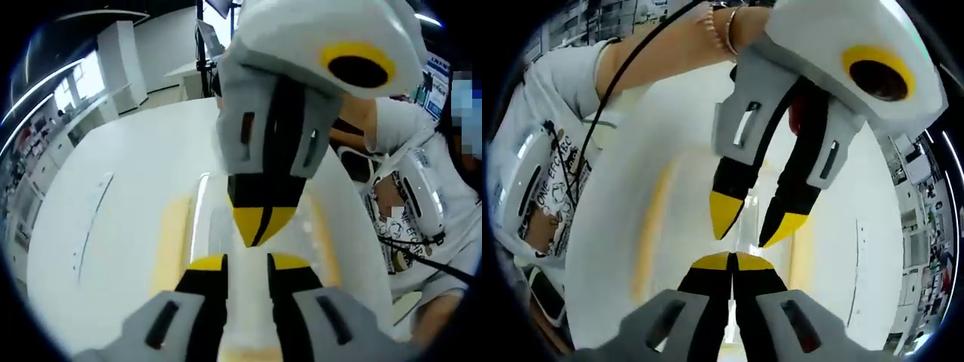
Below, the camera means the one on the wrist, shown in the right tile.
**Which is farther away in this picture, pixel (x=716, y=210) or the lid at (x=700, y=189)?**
the lid at (x=700, y=189)

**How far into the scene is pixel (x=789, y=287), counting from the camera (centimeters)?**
19 centimeters

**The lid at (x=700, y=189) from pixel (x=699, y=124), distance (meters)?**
0.12 meters

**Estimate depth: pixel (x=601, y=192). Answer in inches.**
7 inches

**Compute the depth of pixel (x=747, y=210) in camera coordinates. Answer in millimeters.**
226 millimeters

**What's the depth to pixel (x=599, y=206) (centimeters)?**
16 centimeters

